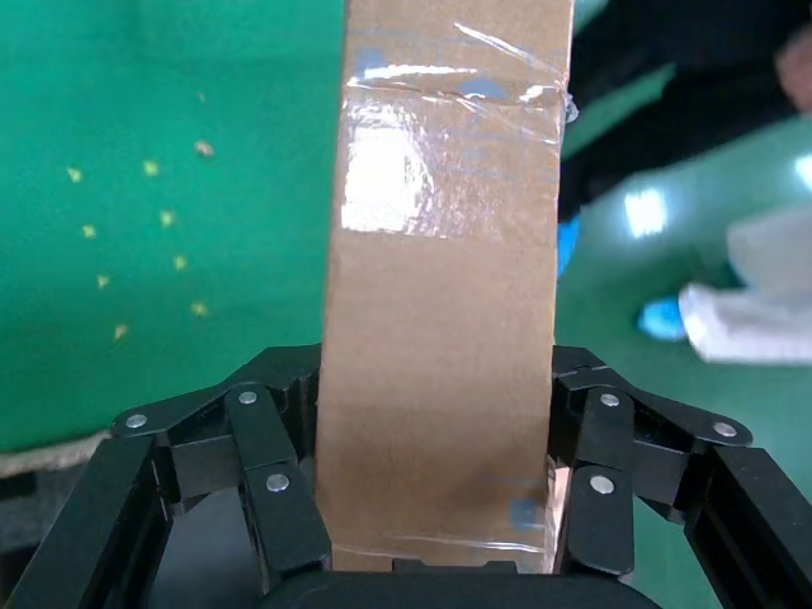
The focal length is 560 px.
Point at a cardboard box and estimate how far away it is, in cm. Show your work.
Pixel: (440, 275)
Endpoints: (329, 279), (553, 288)
Apparent size = √((553 − 329)² + (288 − 279)²) = 224 px
Physical size ≈ 4.9 cm
Distance = focal length × physical size / apparent size = 560 × 4.9 / 224 = 12.2 cm
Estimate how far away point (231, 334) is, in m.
0.550
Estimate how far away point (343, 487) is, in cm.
12.2
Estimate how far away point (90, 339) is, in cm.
52.3
